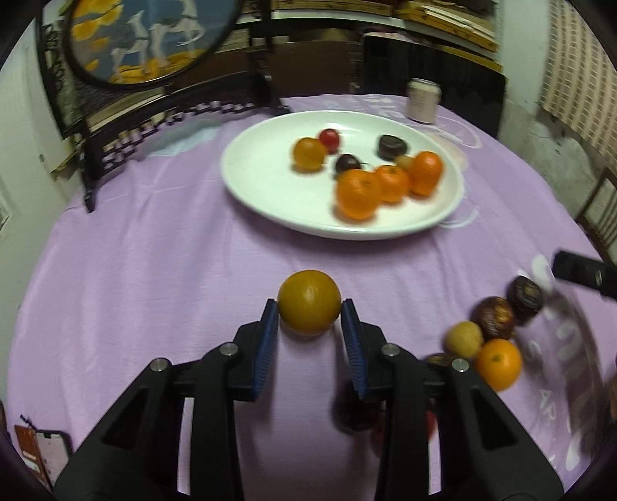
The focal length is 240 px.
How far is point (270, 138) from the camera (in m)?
0.282
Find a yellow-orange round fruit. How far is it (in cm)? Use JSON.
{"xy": [310, 302], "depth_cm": 11.0}
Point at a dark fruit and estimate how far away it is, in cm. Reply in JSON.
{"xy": [355, 412], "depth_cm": 9.3}
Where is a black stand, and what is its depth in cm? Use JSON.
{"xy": [177, 105], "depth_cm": 30.4}
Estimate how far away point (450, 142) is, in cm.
33.3
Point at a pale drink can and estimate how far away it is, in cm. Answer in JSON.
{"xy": [423, 100], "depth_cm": 35.7}
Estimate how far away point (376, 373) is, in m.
0.070
